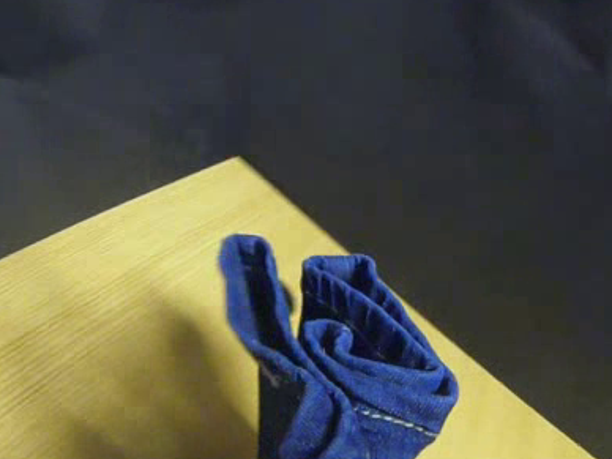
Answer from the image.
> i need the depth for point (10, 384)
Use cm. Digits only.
26.0
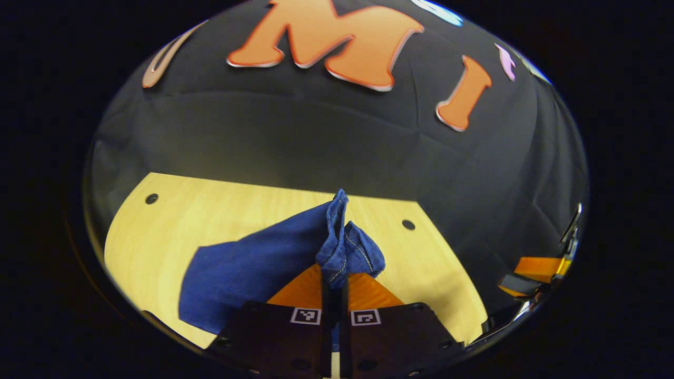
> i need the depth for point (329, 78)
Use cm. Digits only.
27.5
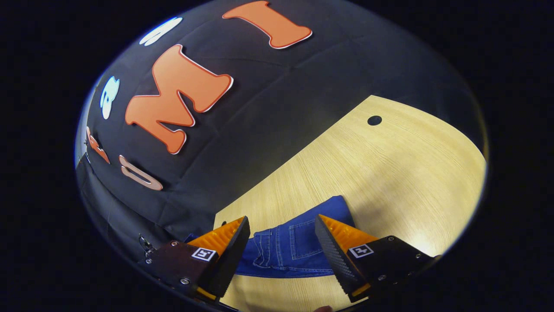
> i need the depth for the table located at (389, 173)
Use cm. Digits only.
25.2
